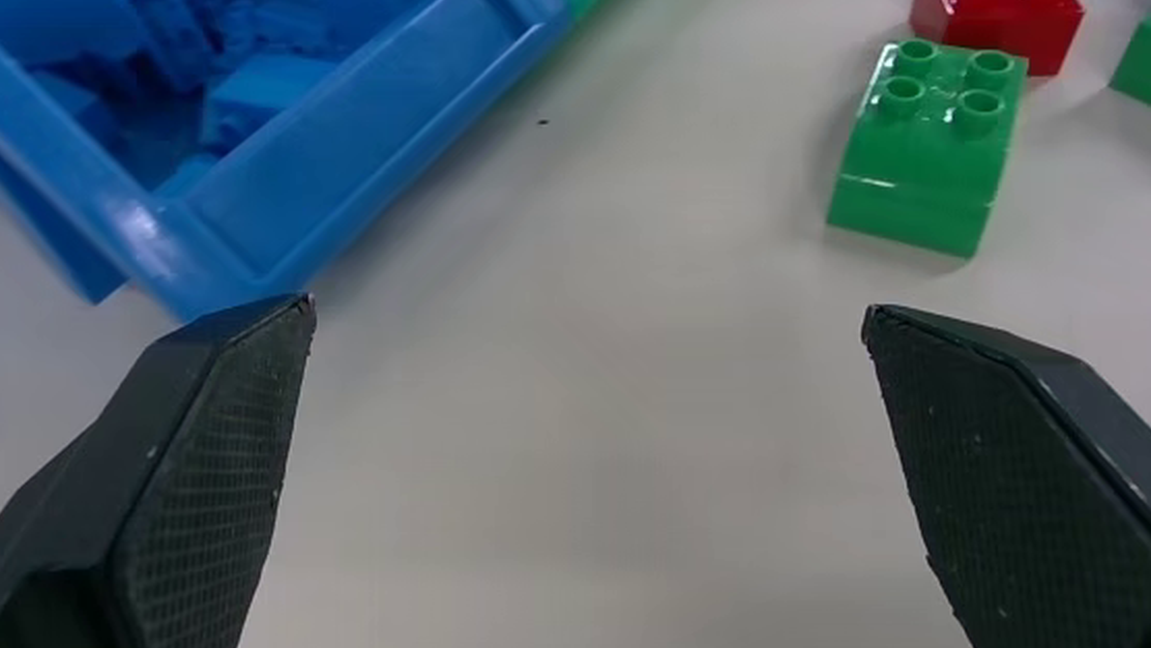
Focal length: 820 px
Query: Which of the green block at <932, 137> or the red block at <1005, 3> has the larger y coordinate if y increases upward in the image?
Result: the red block
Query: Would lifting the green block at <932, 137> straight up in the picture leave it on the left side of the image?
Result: no
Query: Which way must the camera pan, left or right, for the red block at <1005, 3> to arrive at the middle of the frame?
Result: right
